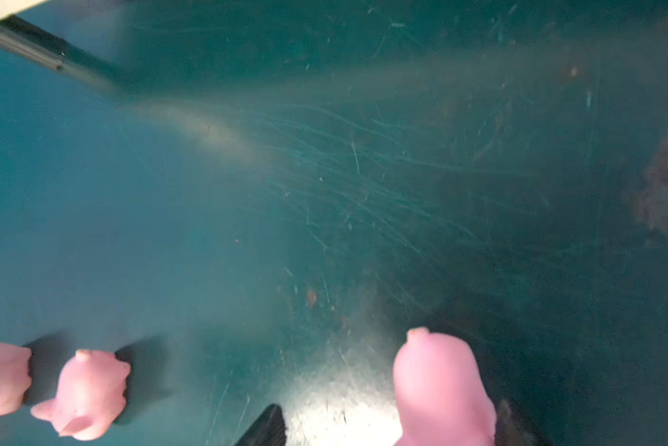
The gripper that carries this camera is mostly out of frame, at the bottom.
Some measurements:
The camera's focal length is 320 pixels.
(1) How far should I advance the hand so its fingertips are level with the pink pig @ (88, 403)? Give it in m. No need to be exact.
Solution: 0.06 m
(2) State whether the pink pig @ (88, 403) appears left or right of the gripper.
Solution: left
